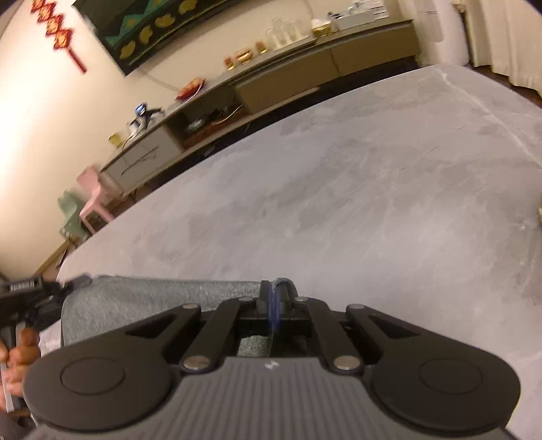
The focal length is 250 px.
(1) What distance separates the surface at [389, 304] from the camera? (Unit: metres) Return JSON.
Solution: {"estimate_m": 0.196}
(2) Looking at this photo, would you say the surface at [293, 241] is nearer to the camera than the surface at [161, 226]? Return JSON.
Solution: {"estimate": true}
(3) If I'm looking through this camera, how far away is the surface at [444, 61]? (Unit: metres) Return JSON.
Solution: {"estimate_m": 1.068}
(4) Would the surface at [288, 135] be more than 0.3 meters from the camera in this shot? Return JSON.
Solution: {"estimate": true}
(5) What's the depth to the surface at [68, 170]? (Unit: metres) Return JSON.
Solution: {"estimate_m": 1.784}
(6) How far does the surface at [68, 170] sit from the surface at [293, 241]? (Unit: metres) Return JSON.
Solution: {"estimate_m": 2.576}
(7) From the camera, how far is the surface at [456, 191]? (Unit: metres) Return JSON.
Solution: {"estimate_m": 0.223}
